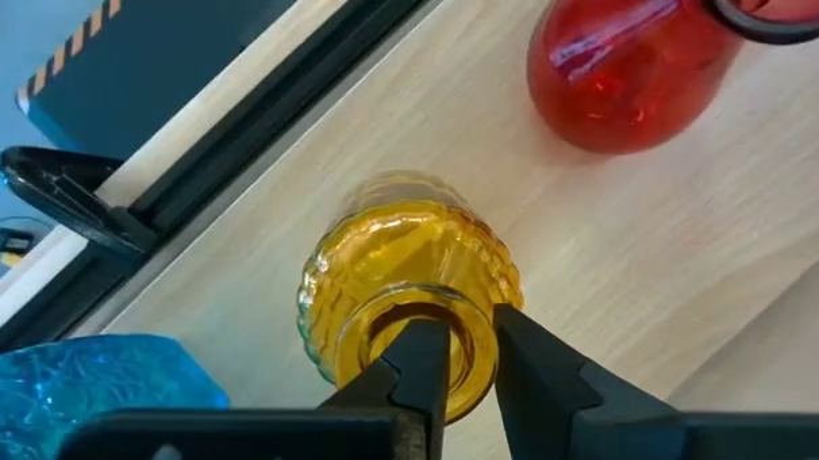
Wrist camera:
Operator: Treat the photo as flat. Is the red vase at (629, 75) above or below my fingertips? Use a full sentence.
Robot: The red vase at (629, 75) appears above the fingertips in the photo.
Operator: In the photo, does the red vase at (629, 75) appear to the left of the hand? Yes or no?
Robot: no
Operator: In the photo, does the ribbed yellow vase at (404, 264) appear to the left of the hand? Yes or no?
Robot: yes
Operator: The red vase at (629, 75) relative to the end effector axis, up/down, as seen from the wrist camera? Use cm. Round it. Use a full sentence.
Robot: Seen from the wrist camera, the red vase at (629, 75) sits off the gripper axis vertically, at 6 centimetres up.
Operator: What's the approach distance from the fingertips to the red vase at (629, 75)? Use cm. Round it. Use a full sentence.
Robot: The gripper's remaining advance to be level with the red vase at (629, 75) is 5 centimetres.
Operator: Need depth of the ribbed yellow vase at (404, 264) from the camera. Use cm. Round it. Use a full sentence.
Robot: In this image, the depth of the ribbed yellow vase at (404, 264) is roughly 10 centimetres.
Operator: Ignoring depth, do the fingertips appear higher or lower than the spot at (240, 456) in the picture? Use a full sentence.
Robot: The fingertips are higher in the picture.
